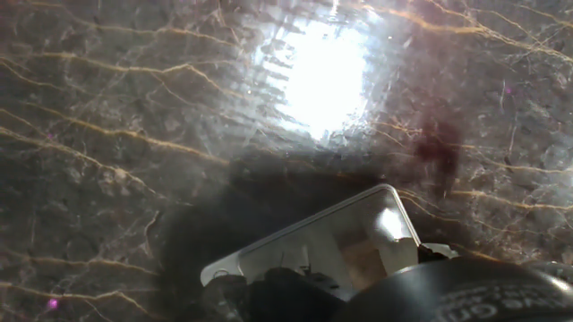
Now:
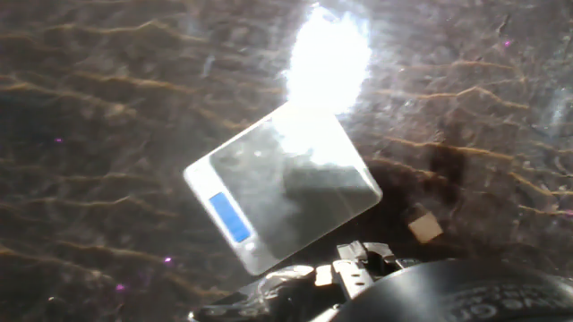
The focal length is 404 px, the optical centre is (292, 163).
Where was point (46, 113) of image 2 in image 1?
[18, 167]
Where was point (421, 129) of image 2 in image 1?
[515, 246]
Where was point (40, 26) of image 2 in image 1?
[26, 51]
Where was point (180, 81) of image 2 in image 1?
[210, 148]
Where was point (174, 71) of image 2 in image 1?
[204, 133]
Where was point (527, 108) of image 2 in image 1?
out of view
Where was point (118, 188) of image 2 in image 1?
[105, 279]
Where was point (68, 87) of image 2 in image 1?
[54, 137]
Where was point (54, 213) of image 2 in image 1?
[11, 302]
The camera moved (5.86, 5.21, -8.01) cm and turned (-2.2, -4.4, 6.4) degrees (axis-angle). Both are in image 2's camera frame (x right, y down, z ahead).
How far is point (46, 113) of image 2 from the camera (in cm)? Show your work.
In image 1: (18, 167)
Lens distortion: small
Without the rotation = (18, 167) rotated by (2.2, 4.4, -6.4) degrees = (63, 179)
Shift in y = 179 − 113 = 66 px
Pixels from centre = 179 − 163 = 16 px
Depth = (focal length × move down − pixels from centre × move ahead) ÷ shift = (404 × 5.21 − 16 × (-8.01)) ÷ 66 = (2104.84 − (-128.16)) ÷ 66 = 2233 ÷ 66 = 33.8 cm
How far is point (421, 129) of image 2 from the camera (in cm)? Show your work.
In image 1: (515, 246)
Lens distortion: small
Without the rotation = (515, 246) rotated by (2.2, 4.4, -6.4) degrees = (563, 205)
Shift in x = 563 − 421 = 142 px
Pixels from centre = 563 − 292 = 271 px
Depth = (focal length × move right − pixels from centre × move ahead) ÷ shift = (404 × 5.86 − 271 × (-8.01)) ÷ 142 = (2367.44 − (-2170.71)) ÷ 142 = 4538.15 ÷ 142 = 32.0 cm
